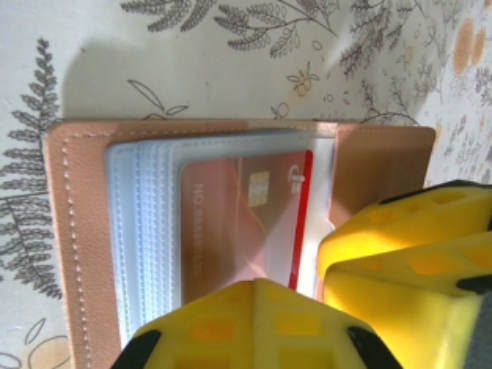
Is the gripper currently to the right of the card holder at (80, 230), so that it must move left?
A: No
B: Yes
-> B: Yes
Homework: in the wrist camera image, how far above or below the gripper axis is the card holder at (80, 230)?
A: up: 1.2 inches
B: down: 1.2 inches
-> A: up: 1.2 inches
